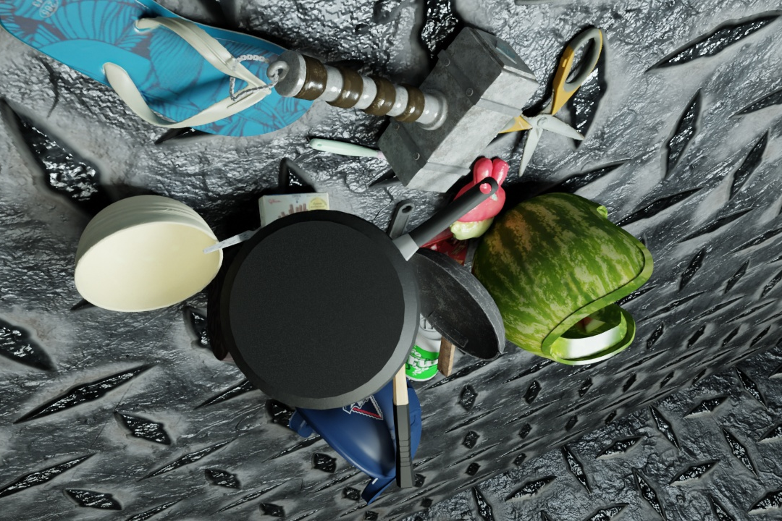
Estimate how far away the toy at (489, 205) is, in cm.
93.3
